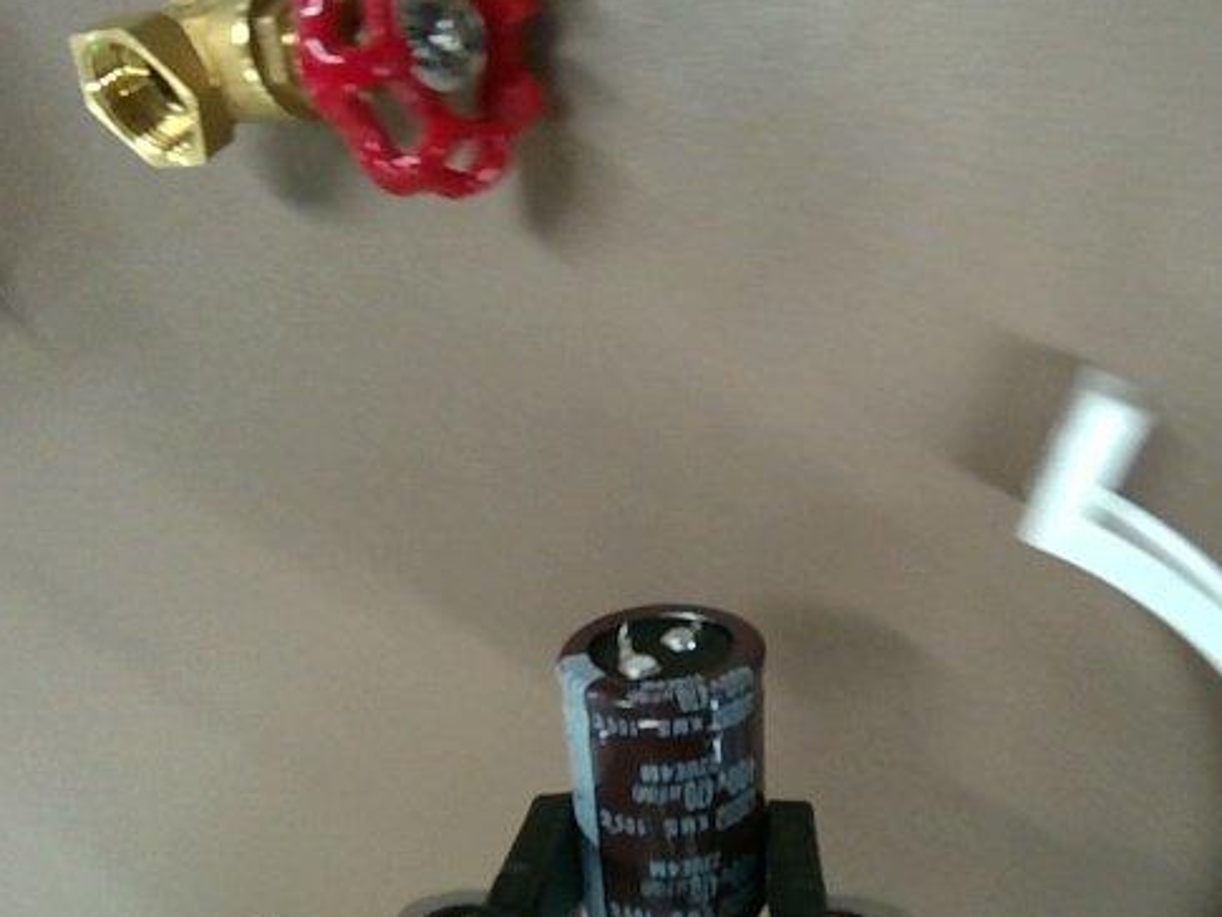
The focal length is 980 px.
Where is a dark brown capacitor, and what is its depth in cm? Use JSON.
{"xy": [663, 749], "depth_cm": 13.1}
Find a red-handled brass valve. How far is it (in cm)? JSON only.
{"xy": [399, 46], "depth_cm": 13.8}
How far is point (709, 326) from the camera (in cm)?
18.1
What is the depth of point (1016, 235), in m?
0.161
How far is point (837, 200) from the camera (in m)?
0.168
